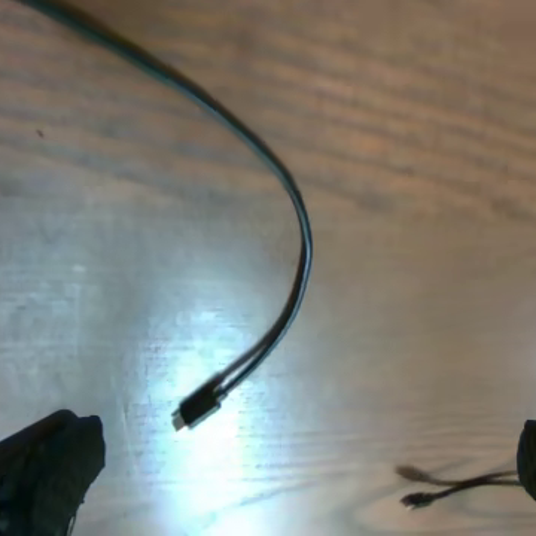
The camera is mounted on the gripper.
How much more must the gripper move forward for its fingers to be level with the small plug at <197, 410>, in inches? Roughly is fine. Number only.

5

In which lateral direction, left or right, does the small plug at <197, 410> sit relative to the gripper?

left

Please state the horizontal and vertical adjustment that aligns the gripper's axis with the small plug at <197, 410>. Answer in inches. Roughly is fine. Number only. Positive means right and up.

-2, -4

